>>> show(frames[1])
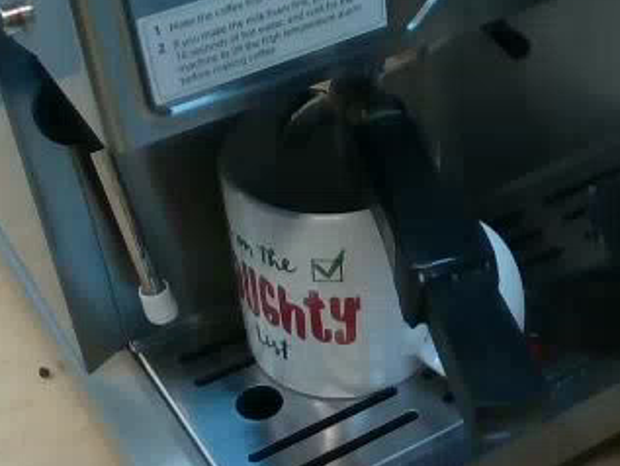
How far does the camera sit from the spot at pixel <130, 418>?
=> 0.482 m
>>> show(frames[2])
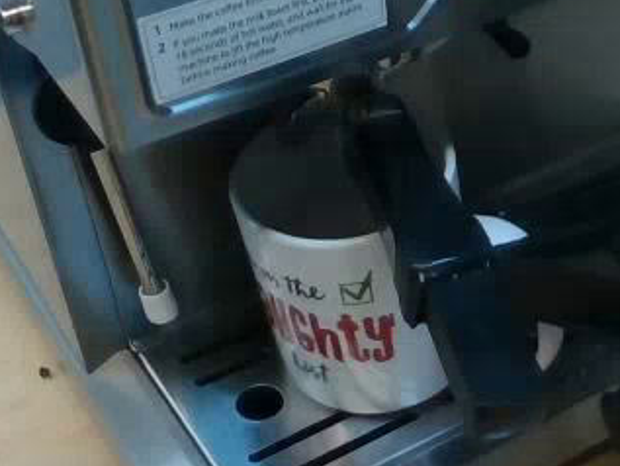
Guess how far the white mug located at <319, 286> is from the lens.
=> 0.420 m
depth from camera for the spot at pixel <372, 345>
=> 0.437 m
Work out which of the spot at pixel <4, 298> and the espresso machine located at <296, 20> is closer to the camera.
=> the espresso machine located at <296, 20>
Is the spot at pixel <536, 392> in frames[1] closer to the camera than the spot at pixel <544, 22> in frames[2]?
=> yes
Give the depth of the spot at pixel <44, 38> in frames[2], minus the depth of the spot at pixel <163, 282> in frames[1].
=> -0.139 m
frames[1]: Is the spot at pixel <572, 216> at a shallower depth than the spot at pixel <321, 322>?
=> no
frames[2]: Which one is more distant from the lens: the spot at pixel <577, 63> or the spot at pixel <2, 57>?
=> the spot at pixel <577, 63>
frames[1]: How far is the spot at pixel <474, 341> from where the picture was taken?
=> 0.299 m
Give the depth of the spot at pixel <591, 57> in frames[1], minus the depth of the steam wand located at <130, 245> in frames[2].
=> 0.086 m
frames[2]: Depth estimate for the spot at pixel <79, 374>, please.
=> 0.515 m
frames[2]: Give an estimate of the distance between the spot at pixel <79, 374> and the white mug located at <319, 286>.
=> 0.144 m
